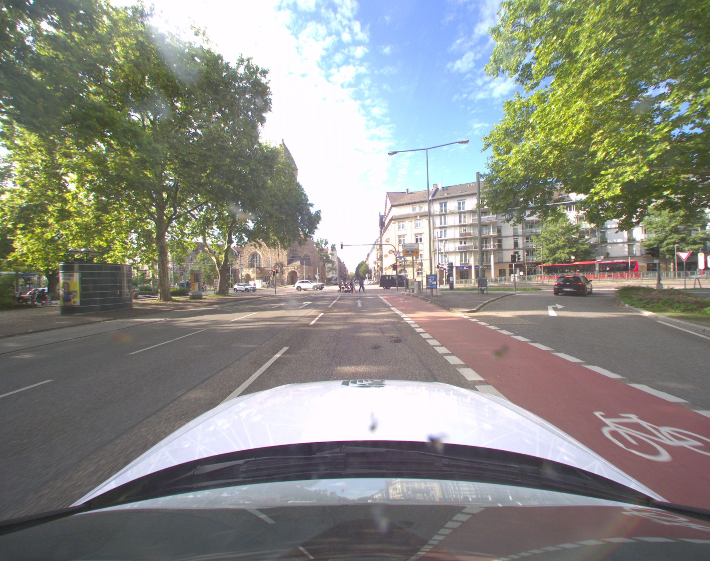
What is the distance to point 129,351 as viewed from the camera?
6317 millimetres

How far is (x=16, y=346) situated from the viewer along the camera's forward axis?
7.82 meters

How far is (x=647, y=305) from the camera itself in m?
11.1

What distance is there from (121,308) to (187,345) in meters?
13.5

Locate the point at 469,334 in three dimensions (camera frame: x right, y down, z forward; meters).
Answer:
(2.88, 1.43, 6.97)

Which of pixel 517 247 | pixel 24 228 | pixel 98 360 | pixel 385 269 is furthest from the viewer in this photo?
pixel 385 269

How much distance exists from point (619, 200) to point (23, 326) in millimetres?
34967

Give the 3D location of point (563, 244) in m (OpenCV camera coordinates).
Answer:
(35.17, -5.83, 45.81)

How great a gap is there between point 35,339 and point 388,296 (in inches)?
737

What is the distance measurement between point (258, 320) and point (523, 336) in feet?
29.2

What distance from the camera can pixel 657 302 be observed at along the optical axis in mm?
11174

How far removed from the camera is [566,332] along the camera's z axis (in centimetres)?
704

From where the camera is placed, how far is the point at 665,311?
33.4ft

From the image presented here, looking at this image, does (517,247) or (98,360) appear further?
(517,247)

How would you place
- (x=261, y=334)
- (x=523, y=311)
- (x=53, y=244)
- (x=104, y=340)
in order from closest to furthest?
1. (x=261, y=334)
2. (x=104, y=340)
3. (x=523, y=311)
4. (x=53, y=244)

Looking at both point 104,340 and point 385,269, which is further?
point 385,269

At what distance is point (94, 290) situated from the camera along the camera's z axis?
14513 millimetres

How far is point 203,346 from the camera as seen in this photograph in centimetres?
649

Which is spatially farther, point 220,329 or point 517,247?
point 517,247

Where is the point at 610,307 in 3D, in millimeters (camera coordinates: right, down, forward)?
(11242, 1254, 11926)

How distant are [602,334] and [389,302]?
1090 cm

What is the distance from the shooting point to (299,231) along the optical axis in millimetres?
33697

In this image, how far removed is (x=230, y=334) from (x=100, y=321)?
10115 mm
